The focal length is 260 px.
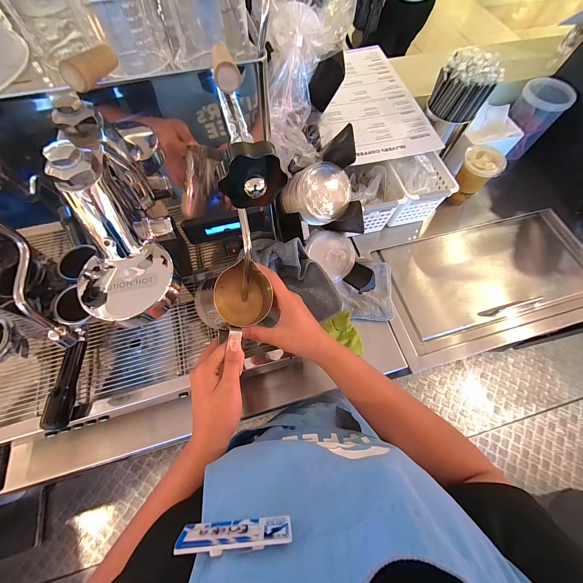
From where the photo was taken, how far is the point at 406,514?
163 millimetres

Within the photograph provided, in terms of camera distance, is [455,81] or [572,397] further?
[572,397]

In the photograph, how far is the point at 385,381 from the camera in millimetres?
335

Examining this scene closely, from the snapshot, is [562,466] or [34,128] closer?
[34,128]

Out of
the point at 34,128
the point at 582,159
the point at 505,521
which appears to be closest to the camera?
the point at 505,521

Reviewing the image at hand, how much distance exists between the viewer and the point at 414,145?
597 mm

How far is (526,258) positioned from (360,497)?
3.630 feet

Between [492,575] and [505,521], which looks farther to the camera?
[505,521]

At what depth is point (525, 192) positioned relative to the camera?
80.1 cm

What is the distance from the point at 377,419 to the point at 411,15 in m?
2.13

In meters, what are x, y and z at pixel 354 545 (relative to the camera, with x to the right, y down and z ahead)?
(0.039, 0.158, 0.163)

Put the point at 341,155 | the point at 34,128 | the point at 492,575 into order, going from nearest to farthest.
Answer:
the point at 492,575 → the point at 34,128 → the point at 341,155

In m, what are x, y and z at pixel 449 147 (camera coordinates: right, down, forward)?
(0.413, -0.376, 0.686)

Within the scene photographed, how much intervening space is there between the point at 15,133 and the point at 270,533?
17.75 inches

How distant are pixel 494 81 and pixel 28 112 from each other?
2.553 feet

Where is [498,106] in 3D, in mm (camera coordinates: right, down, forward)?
(570, -510, 724)

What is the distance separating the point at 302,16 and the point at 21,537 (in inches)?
75.70

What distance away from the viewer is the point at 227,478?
0.22 meters

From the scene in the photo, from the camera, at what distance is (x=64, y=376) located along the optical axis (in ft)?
1.27

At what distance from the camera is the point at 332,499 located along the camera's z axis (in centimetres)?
19.7

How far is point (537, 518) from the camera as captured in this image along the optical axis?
22.9cm

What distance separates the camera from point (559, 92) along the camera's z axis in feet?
2.19

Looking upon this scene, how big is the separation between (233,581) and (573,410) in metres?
1.91
